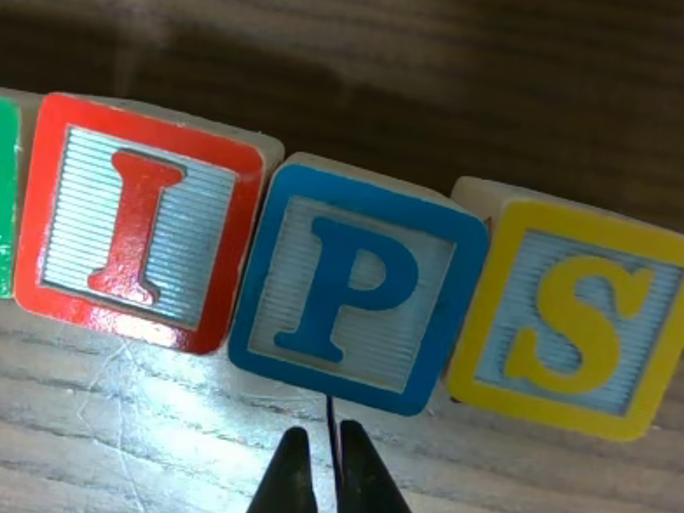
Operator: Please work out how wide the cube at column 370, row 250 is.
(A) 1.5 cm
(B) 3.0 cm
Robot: B
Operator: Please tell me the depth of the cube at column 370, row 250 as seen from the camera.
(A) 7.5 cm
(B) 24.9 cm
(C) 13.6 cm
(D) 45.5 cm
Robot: A
